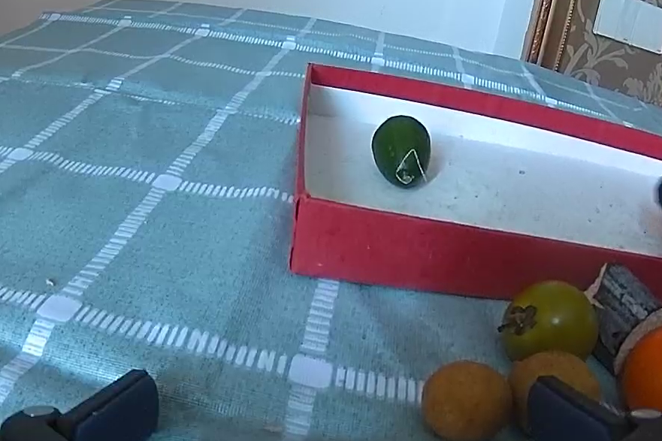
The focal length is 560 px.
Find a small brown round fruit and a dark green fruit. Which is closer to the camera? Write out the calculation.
Small brown round fruit: pixel (465, 397), depth ≈ 15.1 cm
Dark green fruit: pixel (398, 142), depth ≈ 28.3 cm
Comparison: 15.1 < 28.3
Closer to the camera: small brown round fruit
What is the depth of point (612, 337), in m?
0.186
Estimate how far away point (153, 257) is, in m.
0.209
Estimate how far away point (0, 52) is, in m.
0.406
